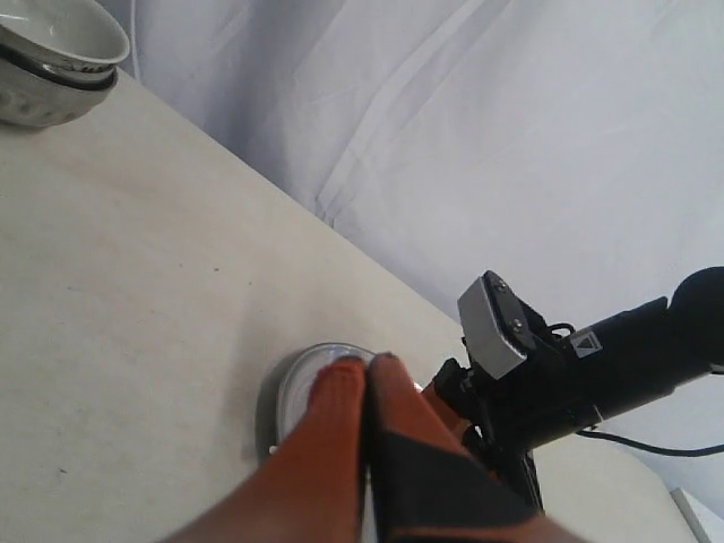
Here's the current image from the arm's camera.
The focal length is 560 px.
How far to go forward till I'm level with the plate seen at 296,386?
=> 26.9 cm
How far to go forward till I'm level with the bowl seen at 57,51?
=> 28.5 cm
Move the end effector until it points at the bowl seen at 57,51 — how far in each direction, sideways and vertical?
=> 19.8 cm left / 6.2 cm up
Could you work out how far sideways the hand must move to line up with the plate seen at 296,386?
=> 5.1 cm left
